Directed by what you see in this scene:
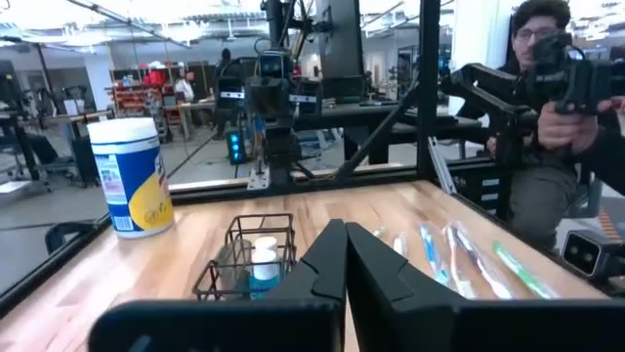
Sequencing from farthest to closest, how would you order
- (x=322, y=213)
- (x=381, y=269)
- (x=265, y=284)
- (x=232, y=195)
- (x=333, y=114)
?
1. (x=333, y=114)
2. (x=232, y=195)
3. (x=322, y=213)
4. (x=265, y=284)
5. (x=381, y=269)

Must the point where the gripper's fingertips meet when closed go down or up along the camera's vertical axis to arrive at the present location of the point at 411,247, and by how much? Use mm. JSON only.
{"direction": "down", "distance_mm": 97}

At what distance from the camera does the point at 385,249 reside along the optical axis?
0.273 ft

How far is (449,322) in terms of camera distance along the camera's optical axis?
0.04m

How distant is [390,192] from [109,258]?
615 millimetres

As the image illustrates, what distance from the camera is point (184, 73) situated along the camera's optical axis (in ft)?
15.14

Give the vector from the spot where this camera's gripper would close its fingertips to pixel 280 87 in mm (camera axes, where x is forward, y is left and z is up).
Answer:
(417, 68, 172)

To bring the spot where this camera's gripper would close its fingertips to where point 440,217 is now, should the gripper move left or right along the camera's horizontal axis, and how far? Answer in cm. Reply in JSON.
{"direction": "right", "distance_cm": 24.6}

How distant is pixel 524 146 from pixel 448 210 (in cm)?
42.9

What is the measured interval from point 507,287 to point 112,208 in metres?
0.69

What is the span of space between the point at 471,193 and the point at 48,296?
0.98 meters

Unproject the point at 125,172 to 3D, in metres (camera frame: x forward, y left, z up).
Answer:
(0.585, 0.353, 0.012)

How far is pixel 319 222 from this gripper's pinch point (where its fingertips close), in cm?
55.2

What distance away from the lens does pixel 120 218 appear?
61.3cm

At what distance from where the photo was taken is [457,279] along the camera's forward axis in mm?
445

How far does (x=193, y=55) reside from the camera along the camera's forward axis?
15.048 ft

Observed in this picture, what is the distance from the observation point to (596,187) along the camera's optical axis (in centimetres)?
152.1

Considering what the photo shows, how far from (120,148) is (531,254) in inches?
28.31

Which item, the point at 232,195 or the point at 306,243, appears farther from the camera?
the point at 232,195

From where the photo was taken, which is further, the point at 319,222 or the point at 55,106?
the point at 55,106

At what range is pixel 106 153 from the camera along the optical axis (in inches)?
22.35

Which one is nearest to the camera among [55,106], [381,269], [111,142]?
[381,269]

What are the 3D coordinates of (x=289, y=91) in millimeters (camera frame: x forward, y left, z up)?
(556, 45, 154)

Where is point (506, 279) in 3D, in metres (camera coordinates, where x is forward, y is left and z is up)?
(0.440, -0.268, -0.140)

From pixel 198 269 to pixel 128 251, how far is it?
0.17 metres

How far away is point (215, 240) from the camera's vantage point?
605 mm

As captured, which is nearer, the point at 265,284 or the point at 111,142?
the point at 265,284
